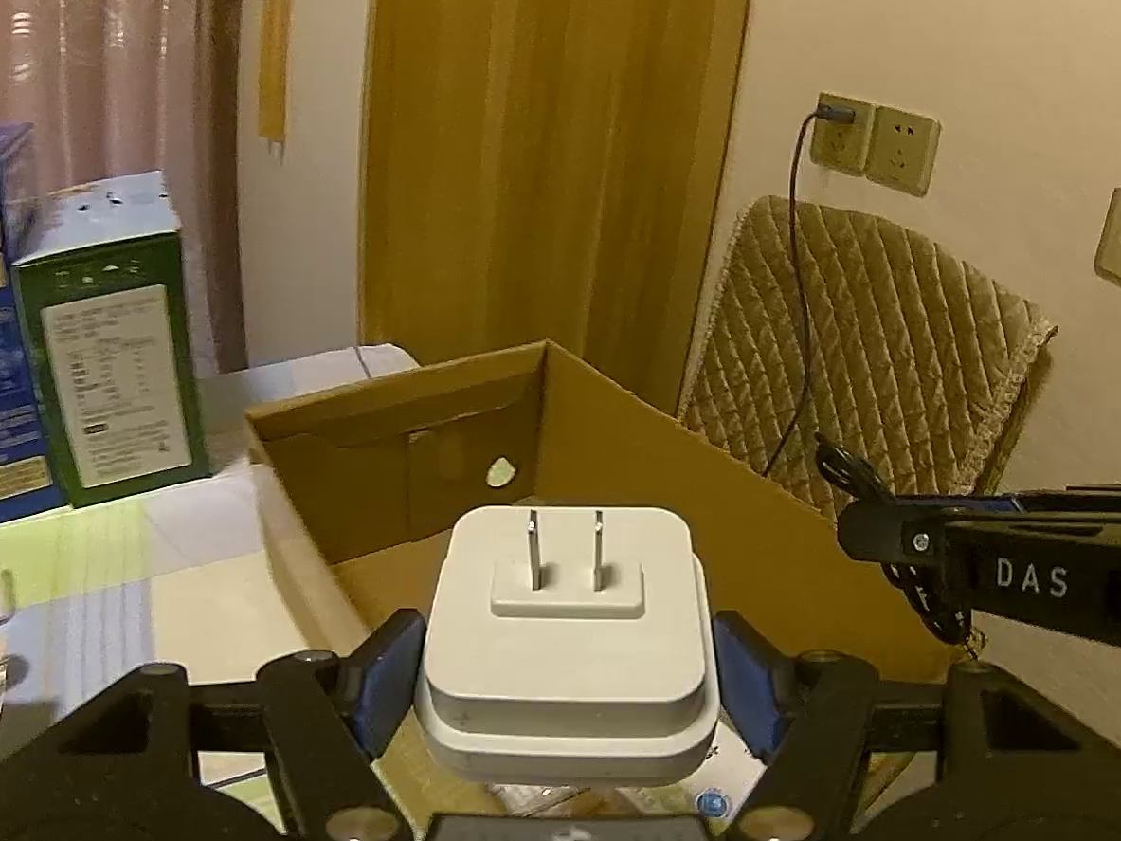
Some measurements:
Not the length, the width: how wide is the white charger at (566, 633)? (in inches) 2.2 in
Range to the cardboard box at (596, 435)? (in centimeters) 45.9 cm
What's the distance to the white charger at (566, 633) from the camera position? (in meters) 0.132 m
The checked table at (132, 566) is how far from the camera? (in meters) 0.419 m
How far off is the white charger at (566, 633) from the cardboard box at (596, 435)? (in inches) 13.0 in
